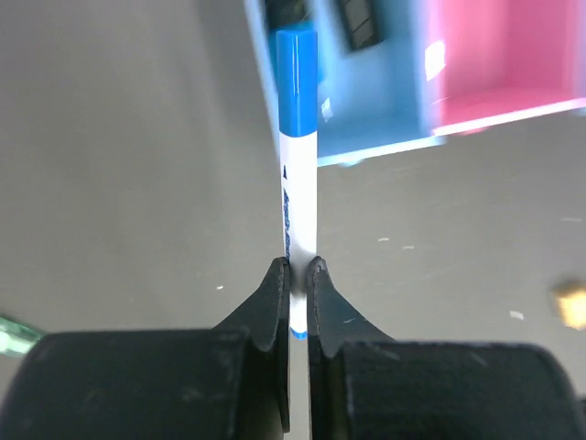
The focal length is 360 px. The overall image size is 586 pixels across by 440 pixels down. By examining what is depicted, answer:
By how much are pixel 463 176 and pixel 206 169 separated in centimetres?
18.2

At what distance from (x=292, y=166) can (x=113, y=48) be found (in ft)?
0.564

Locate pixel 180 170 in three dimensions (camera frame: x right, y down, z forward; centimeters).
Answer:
(-7.9, -3.4, 24.1)

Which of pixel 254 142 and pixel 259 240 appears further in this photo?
pixel 259 240

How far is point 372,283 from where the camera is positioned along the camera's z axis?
283 mm

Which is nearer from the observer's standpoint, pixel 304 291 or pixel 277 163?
pixel 304 291

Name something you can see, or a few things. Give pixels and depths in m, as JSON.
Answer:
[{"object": "white-blue pen", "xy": [298, 165], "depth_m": 0.112}]

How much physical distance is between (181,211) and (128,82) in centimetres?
8.8

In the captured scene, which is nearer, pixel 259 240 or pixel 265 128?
pixel 265 128

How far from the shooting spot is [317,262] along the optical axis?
0.137 meters

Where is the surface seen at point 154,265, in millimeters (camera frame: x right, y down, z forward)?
(-107, 33, 265)

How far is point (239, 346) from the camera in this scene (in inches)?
1.46

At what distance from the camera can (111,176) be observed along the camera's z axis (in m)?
0.240

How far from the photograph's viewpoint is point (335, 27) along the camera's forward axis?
0.694 ft

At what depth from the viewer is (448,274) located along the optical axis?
0.935ft

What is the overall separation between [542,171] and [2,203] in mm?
383

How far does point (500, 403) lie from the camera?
0.029 meters

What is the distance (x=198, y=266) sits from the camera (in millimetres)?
268
